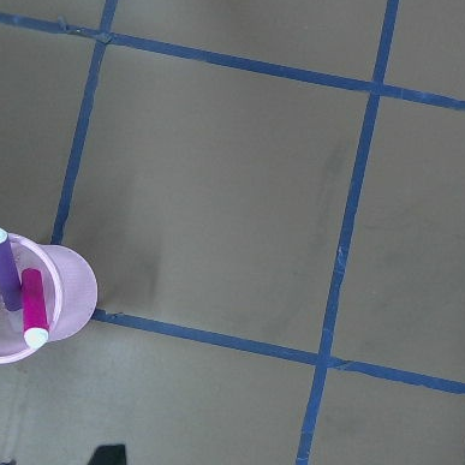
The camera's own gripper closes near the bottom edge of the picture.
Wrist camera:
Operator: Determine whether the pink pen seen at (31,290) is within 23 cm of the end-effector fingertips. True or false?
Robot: False.
